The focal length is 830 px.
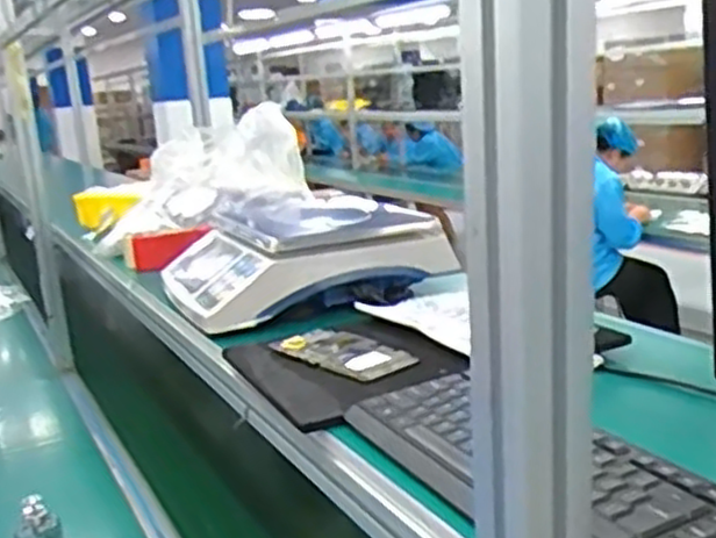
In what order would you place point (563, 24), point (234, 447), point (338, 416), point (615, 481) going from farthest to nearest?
point (234, 447), point (338, 416), point (615, 481), point (563, 24)

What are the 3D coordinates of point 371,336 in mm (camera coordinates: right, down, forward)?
(14, 70, 857)

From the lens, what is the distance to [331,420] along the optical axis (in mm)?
679

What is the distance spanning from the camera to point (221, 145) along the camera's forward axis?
1.698 meters

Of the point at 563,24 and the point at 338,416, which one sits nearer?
the point at 563,24

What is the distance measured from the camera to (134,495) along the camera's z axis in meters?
1.455

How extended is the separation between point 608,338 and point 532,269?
0.482 m

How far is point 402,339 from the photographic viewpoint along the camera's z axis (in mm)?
827

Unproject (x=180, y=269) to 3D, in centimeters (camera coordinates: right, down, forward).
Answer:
(-24.1, 0.1, 114.9)

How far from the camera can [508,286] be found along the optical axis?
0.358 meters

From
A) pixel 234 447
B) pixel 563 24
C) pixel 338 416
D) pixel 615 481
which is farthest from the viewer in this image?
pixel 234 447

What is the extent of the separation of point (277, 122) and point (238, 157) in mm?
121

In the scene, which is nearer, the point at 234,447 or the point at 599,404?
the point at 599,404

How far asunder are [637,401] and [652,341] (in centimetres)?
9.9

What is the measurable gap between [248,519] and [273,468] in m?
0.280

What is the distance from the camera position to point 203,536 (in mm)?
1337

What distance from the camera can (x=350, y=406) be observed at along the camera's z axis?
27.04 inches

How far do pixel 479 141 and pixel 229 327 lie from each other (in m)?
0.626

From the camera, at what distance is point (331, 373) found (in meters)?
0.782

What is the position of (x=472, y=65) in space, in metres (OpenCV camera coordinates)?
(0.048, -0.084, 0.352)

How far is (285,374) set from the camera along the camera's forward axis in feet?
2.561

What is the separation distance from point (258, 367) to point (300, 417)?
0.154 metres

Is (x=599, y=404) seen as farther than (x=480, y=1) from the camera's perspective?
Yes
